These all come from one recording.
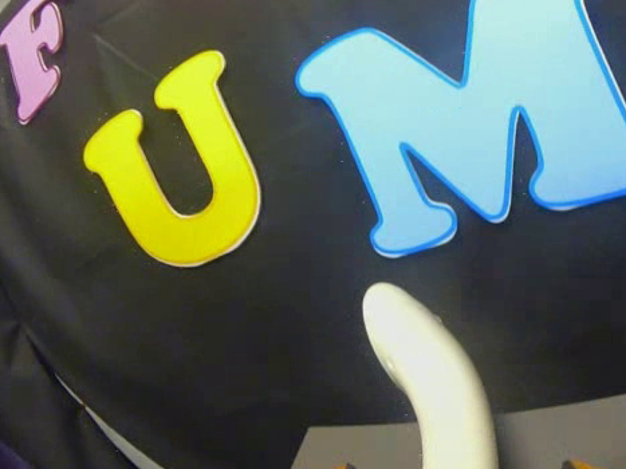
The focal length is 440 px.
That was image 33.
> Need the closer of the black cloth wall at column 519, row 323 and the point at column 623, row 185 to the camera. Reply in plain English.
It's the point at column 623, row 185.
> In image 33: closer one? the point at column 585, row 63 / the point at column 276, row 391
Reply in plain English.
Closer: the point at column 585, row 63
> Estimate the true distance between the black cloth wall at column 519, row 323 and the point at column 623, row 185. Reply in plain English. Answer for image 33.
It's about 23.1 cm.
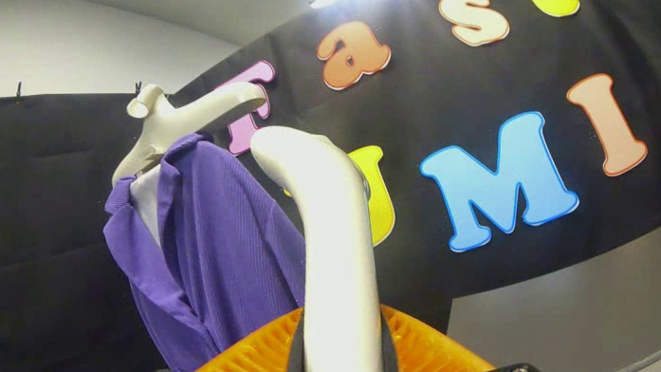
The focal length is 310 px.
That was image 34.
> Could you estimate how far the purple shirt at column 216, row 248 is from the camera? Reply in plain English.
34.9 cm or so.
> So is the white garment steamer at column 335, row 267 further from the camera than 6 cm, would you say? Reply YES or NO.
YES
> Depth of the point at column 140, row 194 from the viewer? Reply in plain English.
Maybe 42.8 cm.
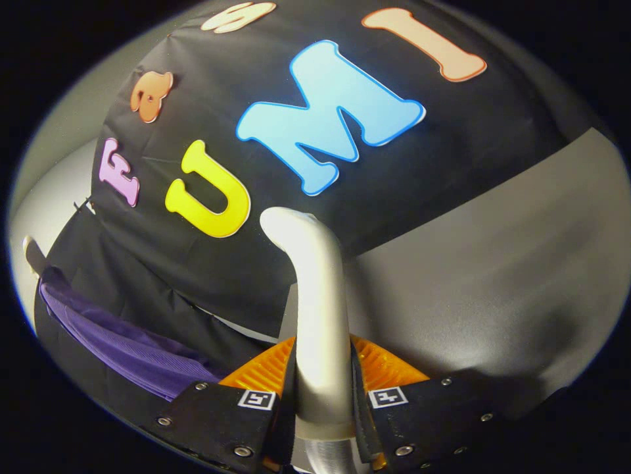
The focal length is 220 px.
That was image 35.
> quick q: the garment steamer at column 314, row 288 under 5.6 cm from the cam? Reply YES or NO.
NO
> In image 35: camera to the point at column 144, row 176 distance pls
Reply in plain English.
Around 58.1 cm.
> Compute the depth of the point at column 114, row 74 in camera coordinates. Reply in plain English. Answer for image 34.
151.2 cm, roughly.
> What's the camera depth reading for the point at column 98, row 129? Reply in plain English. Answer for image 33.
67.0 cm, roughly.
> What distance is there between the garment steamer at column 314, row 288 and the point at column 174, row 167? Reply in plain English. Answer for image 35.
It's about 68.7 cm.
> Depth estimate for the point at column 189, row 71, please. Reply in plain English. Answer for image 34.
217.1 cm.
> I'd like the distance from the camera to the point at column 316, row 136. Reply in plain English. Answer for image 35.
Looks like 42.4 cm.
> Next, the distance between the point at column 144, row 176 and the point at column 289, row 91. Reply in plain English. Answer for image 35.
About 62.6 cm, straight-line.
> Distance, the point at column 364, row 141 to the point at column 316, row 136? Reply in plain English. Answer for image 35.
Somewhere around 10.4 cm.
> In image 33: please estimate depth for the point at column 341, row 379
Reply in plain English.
It's about 63.6 cm away.
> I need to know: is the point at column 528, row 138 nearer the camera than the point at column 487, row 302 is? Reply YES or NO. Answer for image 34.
NO
